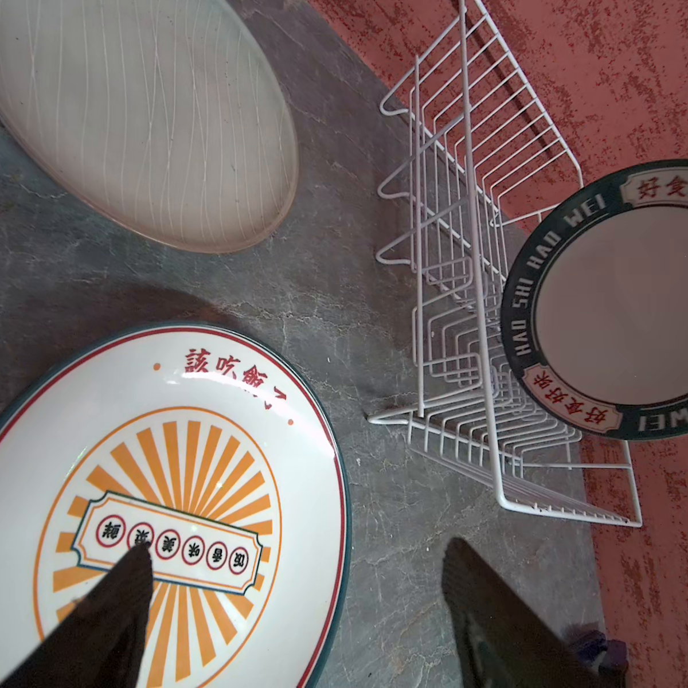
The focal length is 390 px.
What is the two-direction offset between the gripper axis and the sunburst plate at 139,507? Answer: Left 0.077 m, then down 0.064 m
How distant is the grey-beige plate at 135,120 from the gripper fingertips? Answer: Approximately 0.243 m
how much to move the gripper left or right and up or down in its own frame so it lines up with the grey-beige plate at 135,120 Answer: Left 0.098 m, then up 0.094 m
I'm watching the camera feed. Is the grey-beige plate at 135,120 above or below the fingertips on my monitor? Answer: Above
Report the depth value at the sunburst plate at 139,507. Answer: Approximately 0.188 m
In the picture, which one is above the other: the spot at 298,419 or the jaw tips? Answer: The spot at 298,419
